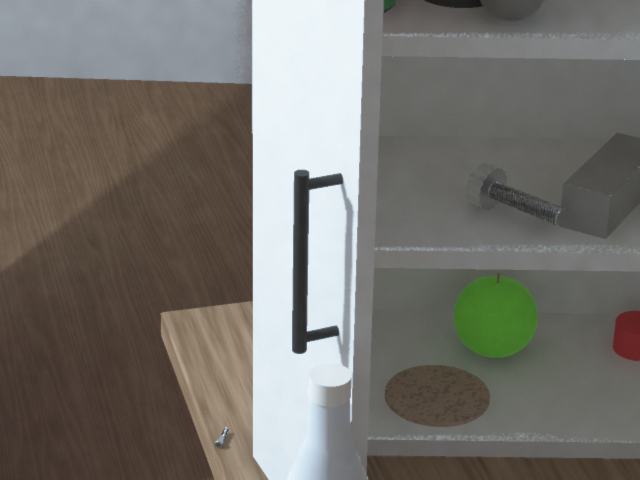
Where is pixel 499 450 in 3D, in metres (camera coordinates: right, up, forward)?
(0.157, -0.184, 1.580)

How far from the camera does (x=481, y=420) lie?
1.603 m

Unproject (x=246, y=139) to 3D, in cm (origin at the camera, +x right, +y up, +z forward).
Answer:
(-16.5, 22.5, 406.2)

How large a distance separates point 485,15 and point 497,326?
1.108 feet

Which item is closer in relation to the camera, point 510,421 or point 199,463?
point 510,421

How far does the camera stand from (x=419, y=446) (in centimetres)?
157.8

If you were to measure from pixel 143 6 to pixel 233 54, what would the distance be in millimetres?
240

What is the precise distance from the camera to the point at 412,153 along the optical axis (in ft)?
5.388

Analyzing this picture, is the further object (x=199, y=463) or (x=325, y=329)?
(x=199, y=463)

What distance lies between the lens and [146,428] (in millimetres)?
3069

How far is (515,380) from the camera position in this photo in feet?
5.447

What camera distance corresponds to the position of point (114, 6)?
4.249 m

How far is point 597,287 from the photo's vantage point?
175.3 cm

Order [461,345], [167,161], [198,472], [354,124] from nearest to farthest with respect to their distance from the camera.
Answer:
[354,124] < [461,345] < [198,472] < [167,161]

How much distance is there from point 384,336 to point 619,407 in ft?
0.777

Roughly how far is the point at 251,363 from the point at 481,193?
1.020 ft

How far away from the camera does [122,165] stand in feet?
12.918
